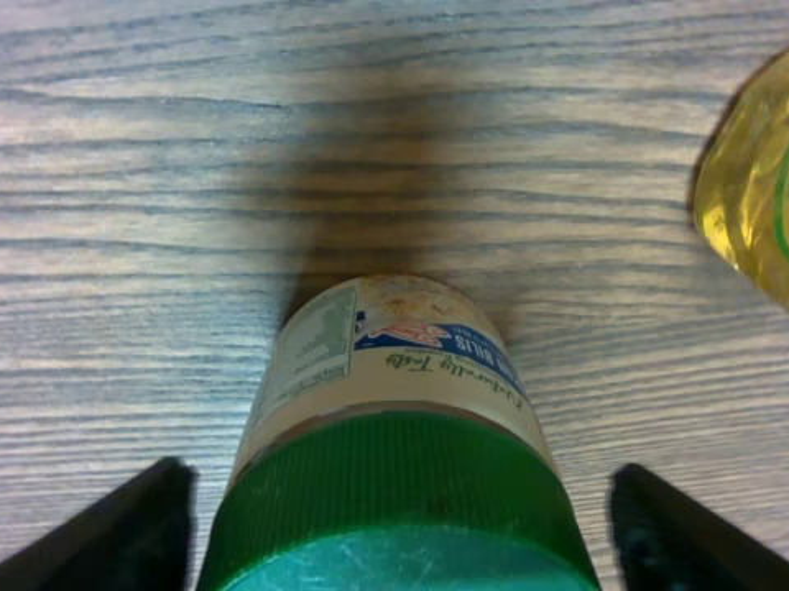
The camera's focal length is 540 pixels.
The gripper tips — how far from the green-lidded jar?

2.9 centimeters

